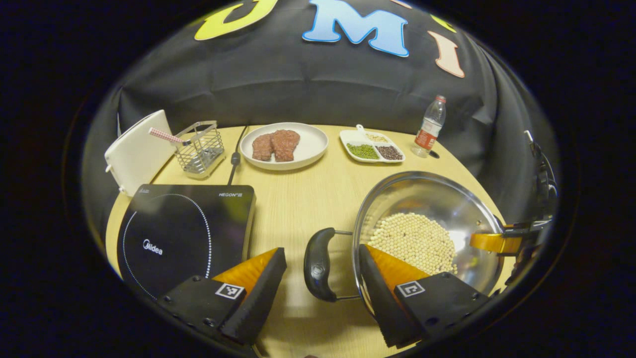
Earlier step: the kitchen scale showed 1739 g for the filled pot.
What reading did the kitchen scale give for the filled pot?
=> The scale read 1739 g.
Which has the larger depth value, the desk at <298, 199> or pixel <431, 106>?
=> Pixel <431, 106>.
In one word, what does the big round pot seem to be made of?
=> Metal
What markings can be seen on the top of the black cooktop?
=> It has a pale circular outline and the brand name Midea.
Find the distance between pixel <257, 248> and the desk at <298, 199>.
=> 11.4 centimeters.
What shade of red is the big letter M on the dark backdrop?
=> It's blue, not red.
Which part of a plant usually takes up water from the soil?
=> The roots usually take up water from the soil.
